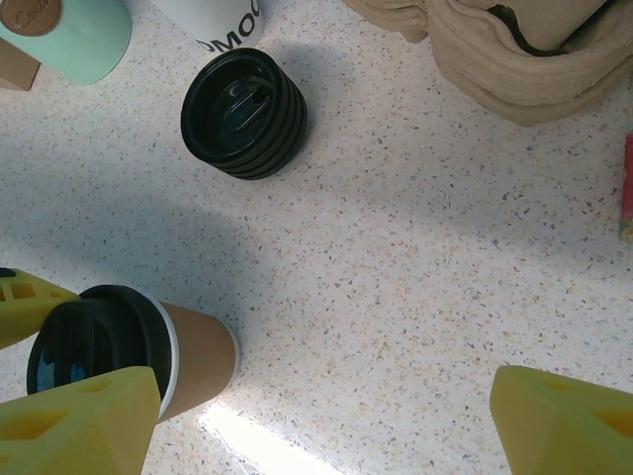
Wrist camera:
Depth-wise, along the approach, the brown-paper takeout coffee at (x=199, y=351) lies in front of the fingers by 11.7 centimetres.
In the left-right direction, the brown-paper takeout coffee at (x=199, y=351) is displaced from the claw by 7.6 centimetres left.
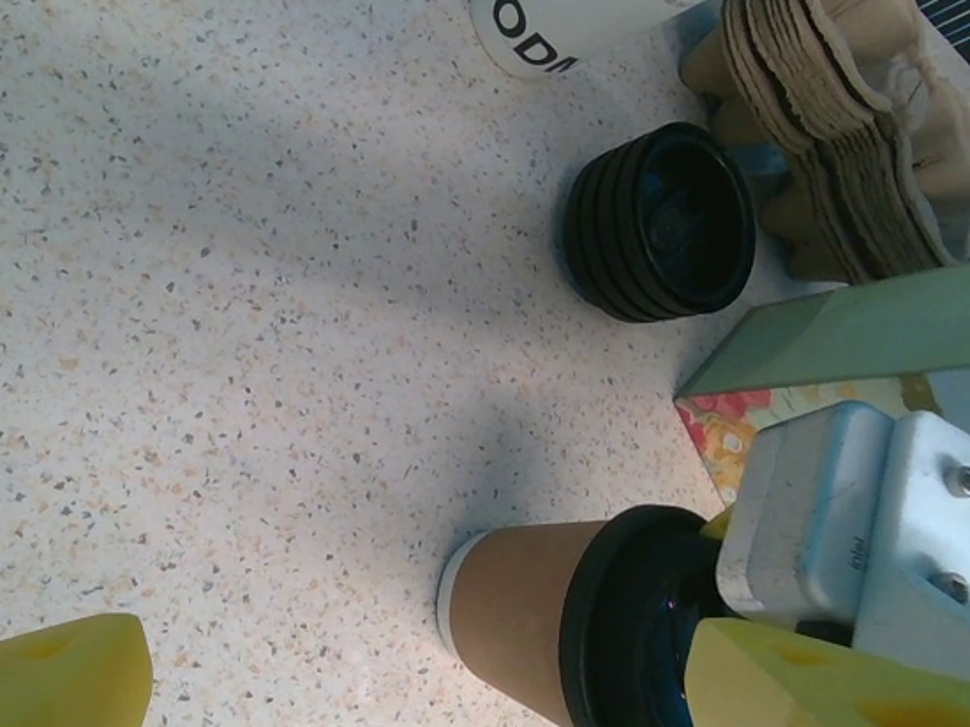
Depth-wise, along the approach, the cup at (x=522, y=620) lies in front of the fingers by 10.6 centimetres.
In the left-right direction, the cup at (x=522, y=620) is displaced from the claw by 3.6 centimetres right.
